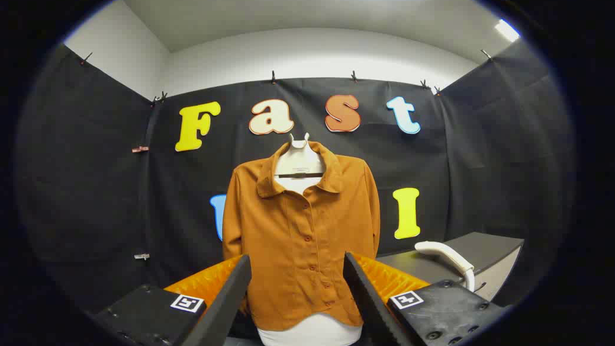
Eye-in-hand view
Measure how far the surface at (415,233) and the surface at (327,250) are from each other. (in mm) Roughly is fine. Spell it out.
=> seven hundred eighty-two millimetres
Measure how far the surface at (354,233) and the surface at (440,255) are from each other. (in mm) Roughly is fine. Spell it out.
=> three hundred twenty-three millimetres
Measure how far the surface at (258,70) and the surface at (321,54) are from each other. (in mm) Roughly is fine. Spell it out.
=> five hundred nineteen millimetres
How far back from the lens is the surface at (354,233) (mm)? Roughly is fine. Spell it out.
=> four hundred sixty-nine millimetres
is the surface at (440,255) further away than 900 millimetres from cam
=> no
